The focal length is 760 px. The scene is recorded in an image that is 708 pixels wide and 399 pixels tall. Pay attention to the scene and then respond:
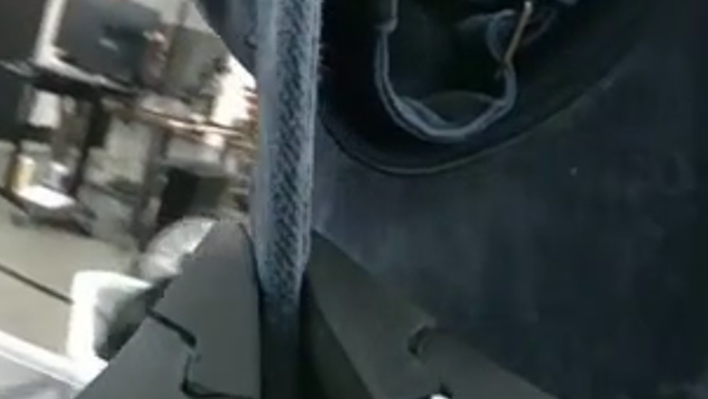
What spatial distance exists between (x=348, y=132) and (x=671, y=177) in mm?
77

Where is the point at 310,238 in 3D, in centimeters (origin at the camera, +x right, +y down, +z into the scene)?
(-0.6, 0.5, 9.9)

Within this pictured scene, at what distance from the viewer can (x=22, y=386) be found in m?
0.409

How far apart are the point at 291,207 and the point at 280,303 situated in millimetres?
11

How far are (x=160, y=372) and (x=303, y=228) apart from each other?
31 millimetres

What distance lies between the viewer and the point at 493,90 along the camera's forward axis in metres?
0.175

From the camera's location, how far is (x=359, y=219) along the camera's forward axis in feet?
0.537

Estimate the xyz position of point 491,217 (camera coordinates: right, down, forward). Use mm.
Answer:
(29, 3, 176)

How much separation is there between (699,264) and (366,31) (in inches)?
3.79

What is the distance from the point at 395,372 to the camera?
6.9cm

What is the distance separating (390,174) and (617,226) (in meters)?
0.057

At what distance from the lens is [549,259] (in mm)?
182

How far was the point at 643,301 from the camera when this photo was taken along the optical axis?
0.189 meters

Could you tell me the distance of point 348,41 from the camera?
145mm

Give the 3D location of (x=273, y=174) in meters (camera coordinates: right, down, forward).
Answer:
(-0.010, -0.003, 0.090)

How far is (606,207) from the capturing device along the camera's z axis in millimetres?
186

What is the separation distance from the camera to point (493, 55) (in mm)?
173

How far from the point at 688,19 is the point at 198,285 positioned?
0.466 feet
